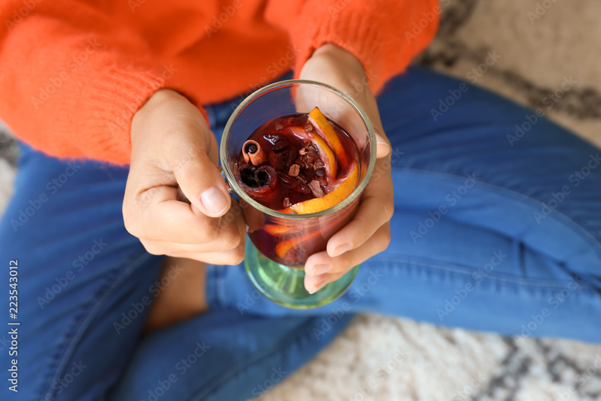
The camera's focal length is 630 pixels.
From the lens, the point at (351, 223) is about 36.4 centimeters away.
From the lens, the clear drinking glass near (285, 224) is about 34.1 centimeters away.
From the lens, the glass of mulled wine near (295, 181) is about 34.7 centimeters away.
